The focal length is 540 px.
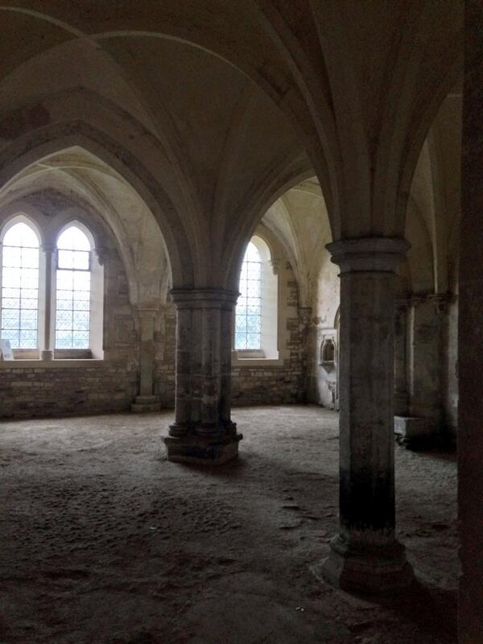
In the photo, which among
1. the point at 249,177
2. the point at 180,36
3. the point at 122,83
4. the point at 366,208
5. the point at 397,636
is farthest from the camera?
the point at 249,177

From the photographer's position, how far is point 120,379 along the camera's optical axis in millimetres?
13133

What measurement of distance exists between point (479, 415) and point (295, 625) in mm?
2353

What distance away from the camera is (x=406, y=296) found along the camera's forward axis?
9.38 m

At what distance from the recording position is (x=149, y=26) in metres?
5.11

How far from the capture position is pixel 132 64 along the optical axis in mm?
5977

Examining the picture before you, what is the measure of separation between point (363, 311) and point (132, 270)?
9811 mm

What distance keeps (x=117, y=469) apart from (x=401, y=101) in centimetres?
578

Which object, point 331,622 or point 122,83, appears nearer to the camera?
point 331,622

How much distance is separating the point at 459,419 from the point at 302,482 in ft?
17.4

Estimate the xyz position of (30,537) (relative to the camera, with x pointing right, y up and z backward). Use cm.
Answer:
(-190, -194, -484)

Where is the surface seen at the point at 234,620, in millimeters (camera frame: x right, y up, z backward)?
(-43, -1885, -3391)

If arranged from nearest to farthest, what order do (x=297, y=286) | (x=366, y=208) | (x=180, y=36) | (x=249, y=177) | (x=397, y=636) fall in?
1. (x=397, y=636)
2. (x=366, y=208)
3. (x=180, y=36)
4. (x=249, y=177)
5. (x=297, y=286)

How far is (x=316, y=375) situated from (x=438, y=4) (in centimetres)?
1135

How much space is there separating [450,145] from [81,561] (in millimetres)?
7340

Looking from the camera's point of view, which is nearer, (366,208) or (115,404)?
(366,208)

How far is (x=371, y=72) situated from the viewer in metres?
3.97

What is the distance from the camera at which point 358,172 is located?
407cm

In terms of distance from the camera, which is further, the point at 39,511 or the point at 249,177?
the point at 249,177

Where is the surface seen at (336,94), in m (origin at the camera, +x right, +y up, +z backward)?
(0.71, 1.68, -3.97)

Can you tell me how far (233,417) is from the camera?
12.2 m

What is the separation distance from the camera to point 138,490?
637 centimetres

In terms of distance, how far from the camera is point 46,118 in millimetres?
6906
